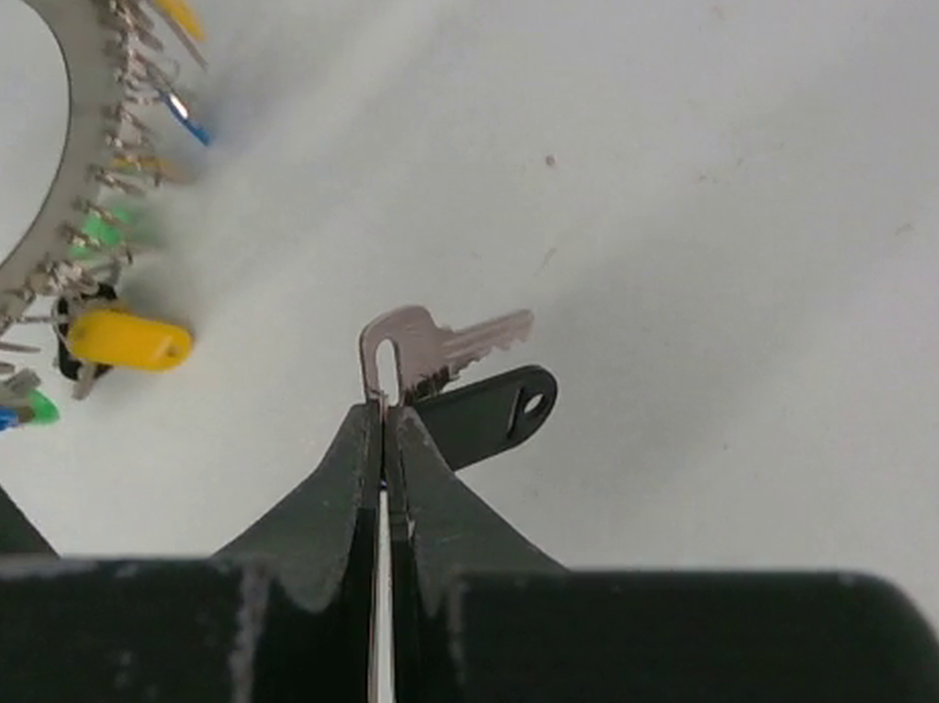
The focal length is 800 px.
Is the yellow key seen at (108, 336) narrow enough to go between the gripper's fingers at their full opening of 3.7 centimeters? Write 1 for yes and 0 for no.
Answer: 1
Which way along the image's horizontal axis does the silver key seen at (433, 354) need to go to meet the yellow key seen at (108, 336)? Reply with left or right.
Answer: left
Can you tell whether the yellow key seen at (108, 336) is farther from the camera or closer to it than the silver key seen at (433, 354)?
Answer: farther
